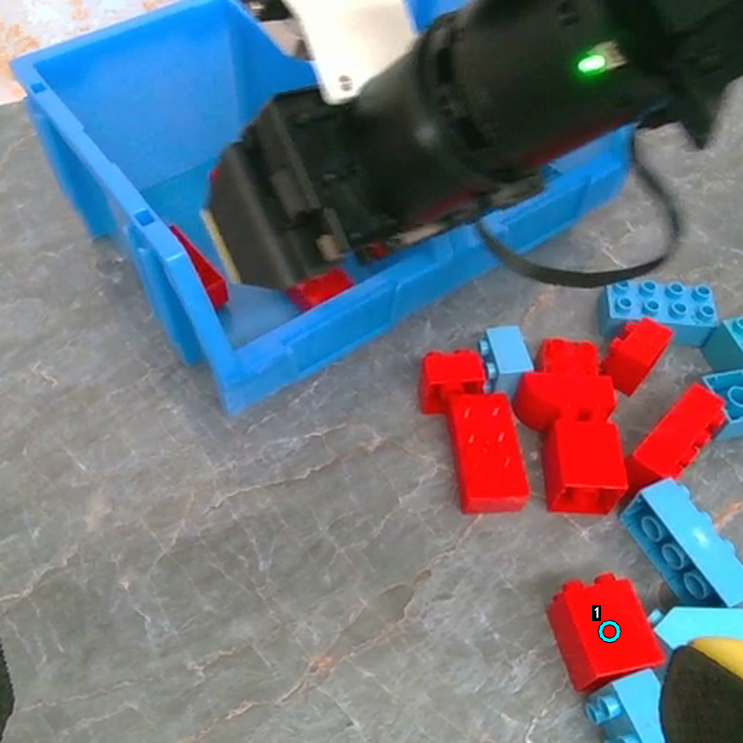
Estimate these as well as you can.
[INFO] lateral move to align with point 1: 11.8 cm right.
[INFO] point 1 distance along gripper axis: 15.6 cm.
